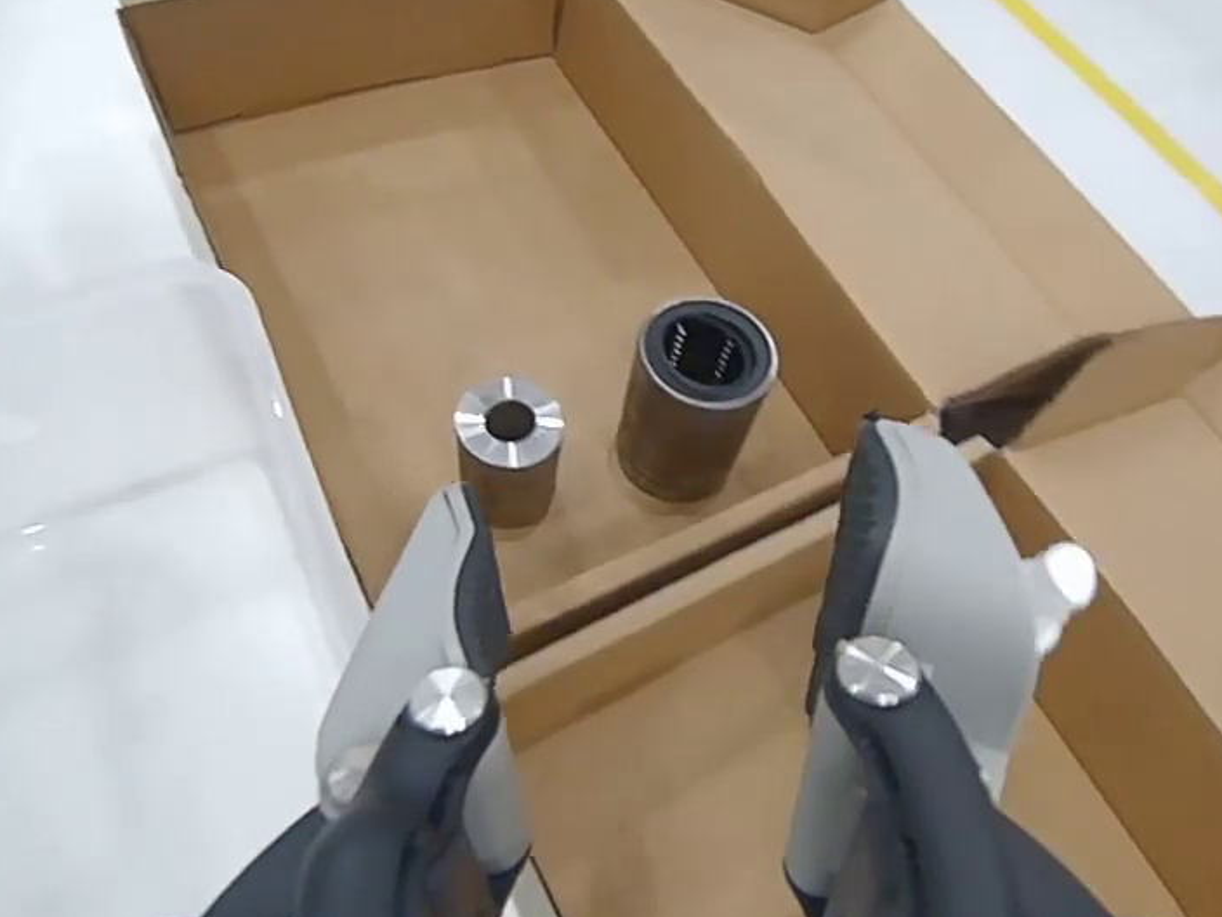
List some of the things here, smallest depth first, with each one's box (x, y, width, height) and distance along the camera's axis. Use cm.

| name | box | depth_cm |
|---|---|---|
| small metal cylinder | [453, 375, 111, 155] | 30.9 |
| small metal cylinder | [616, 299, 162, 205] | 33.4 |

